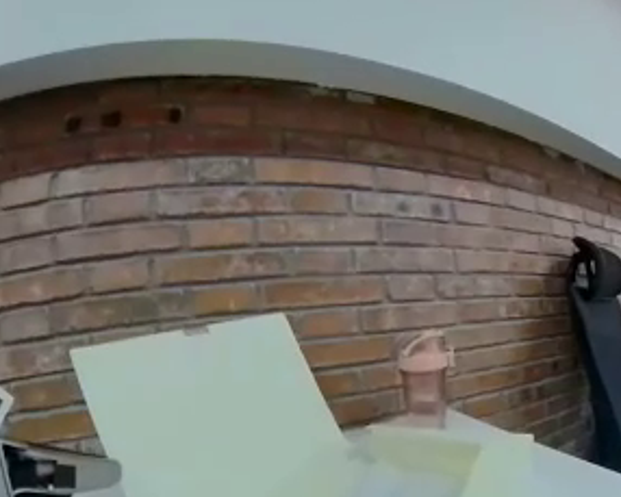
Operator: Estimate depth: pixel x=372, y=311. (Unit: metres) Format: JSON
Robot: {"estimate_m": 0.638}
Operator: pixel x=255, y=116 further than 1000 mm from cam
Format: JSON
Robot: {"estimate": false}
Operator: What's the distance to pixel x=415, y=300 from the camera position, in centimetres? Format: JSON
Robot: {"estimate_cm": 66.1}
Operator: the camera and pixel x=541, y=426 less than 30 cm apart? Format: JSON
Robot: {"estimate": false}
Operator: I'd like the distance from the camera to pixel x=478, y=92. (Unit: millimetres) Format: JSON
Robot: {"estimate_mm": 645}
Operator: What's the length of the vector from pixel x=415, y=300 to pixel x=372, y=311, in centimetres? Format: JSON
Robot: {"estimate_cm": 10.3}
